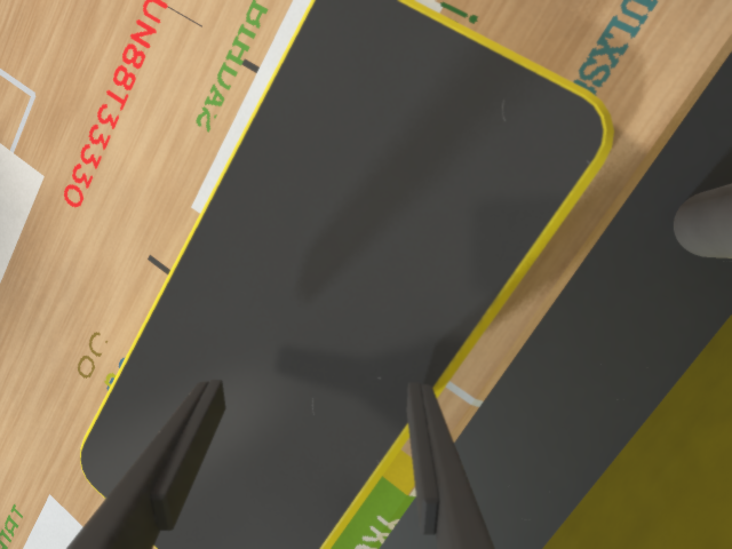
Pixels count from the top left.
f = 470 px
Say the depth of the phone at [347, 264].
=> 10.0 centimetres
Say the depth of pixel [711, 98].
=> 62.8 centimetres
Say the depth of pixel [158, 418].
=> 11.8 centimetres
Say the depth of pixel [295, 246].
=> 10.4 centimetres
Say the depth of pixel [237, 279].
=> 10.9 centimetres
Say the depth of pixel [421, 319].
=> 9.6 centimetres
